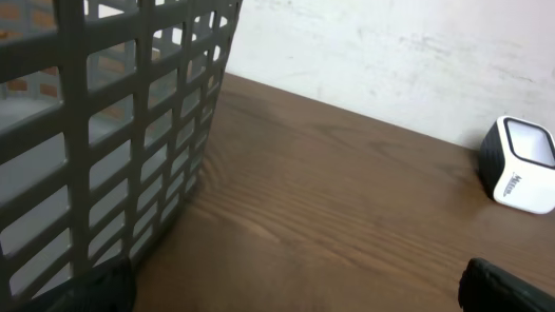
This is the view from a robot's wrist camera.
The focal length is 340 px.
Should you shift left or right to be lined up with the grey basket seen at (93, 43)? Horizontally, the grey basket seen at (93, 43) is offset from the gripper to the left.
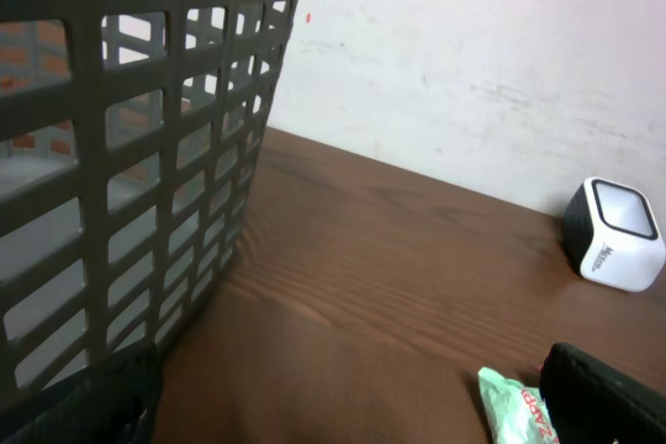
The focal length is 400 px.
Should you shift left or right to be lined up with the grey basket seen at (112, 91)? Horizontally, the grey basket seen at (112, 91) is offset from the gripper to the left.
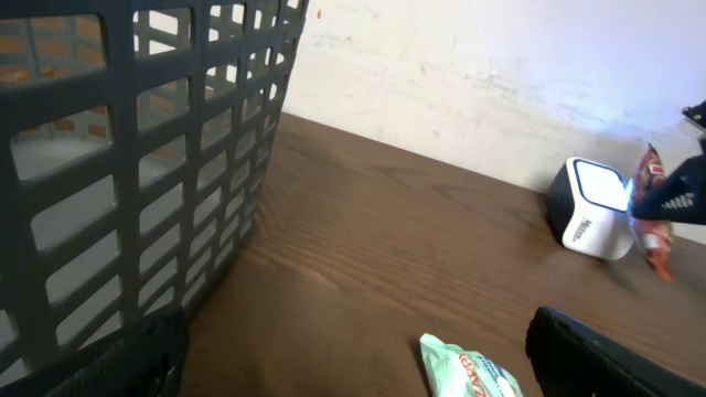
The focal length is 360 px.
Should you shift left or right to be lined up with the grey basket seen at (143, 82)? Horizontally, the grey basket seen at (143, 82) is offset from the gripper to the left.
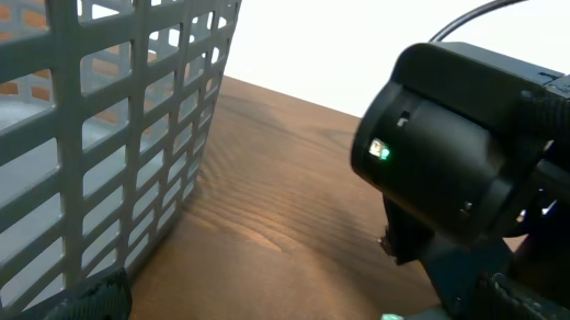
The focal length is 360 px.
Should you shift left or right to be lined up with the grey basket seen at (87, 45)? Horizontally, the grey basket seen at (87, 45) is offset from the gripper to the left.
